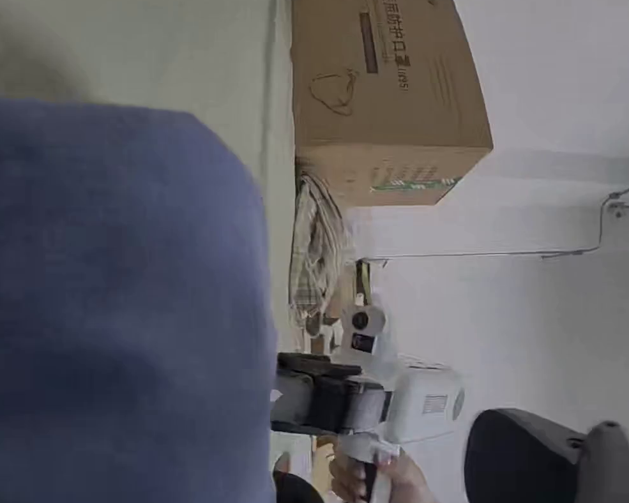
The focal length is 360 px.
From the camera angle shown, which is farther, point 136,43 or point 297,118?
point 297,118

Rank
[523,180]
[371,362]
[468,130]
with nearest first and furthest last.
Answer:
[371,362]
[468,130]
[523,180]

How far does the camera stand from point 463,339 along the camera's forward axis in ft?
10.94

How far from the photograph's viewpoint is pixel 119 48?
0.10 metres

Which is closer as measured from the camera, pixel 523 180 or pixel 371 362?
pixel 371 362

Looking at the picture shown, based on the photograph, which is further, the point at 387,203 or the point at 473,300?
the point at 473,300

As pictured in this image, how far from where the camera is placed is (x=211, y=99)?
0.20 m

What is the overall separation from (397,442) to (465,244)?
3.37 m

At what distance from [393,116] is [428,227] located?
2.66 meters

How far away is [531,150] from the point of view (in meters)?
2.13

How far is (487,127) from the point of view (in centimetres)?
81.6

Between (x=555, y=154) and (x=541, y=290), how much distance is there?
1810mm

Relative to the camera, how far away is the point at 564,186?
261.6 centimetres

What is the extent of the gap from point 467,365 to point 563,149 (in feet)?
7.14

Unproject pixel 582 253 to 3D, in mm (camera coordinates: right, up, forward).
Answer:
(3036, -32, 3414)

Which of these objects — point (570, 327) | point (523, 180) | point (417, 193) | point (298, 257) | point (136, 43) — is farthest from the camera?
point (570, 327)

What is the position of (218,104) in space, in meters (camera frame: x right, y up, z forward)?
(-0.060, 0.095, 0.215)

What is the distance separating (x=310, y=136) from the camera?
824 millimetres

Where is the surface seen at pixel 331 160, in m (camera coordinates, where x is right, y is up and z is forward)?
(0.044, 0.227, 0.891)

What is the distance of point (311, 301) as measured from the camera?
713 mm

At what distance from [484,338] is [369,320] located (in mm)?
3565

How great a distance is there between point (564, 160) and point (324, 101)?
7.536 feet

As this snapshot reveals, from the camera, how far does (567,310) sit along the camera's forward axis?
3.33 meters
